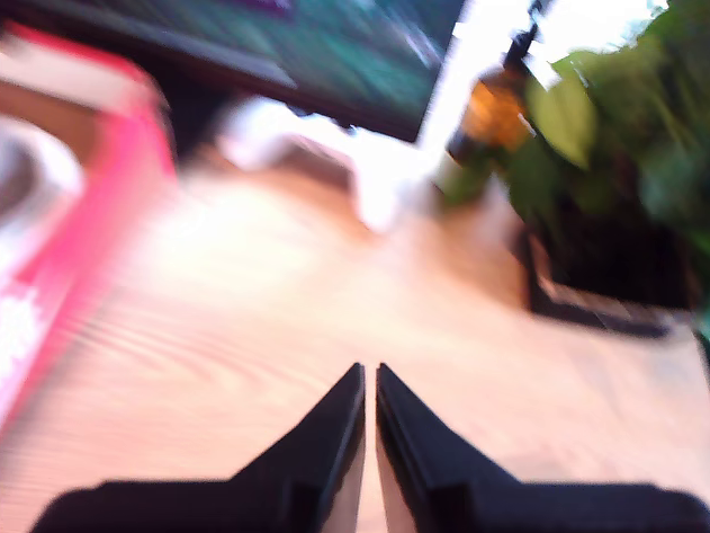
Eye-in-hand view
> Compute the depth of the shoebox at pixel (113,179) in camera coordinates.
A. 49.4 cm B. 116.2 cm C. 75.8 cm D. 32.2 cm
D
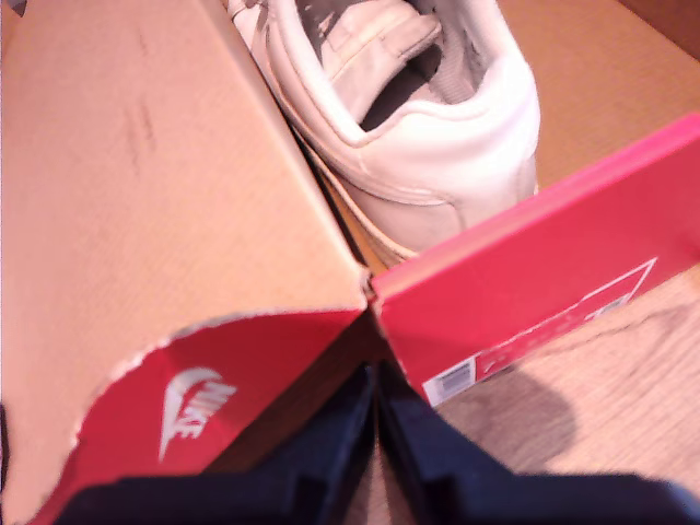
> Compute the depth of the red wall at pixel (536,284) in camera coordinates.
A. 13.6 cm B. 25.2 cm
A
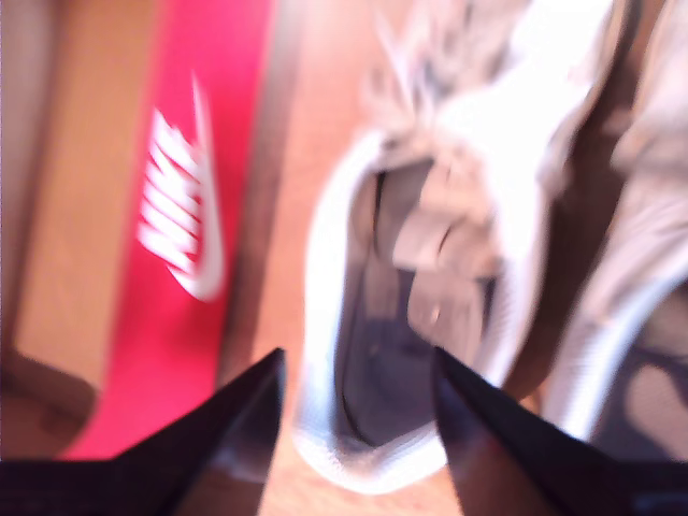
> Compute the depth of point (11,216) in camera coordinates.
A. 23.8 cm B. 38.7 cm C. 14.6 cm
B
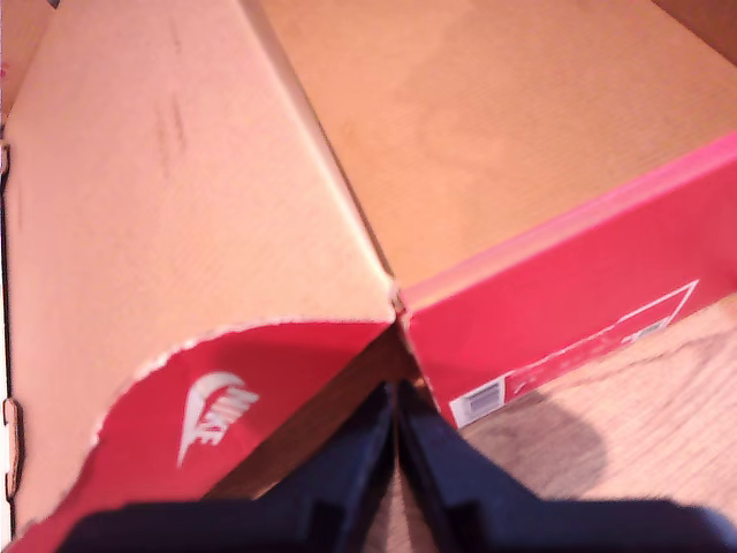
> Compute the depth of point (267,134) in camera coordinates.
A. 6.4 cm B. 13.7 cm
B
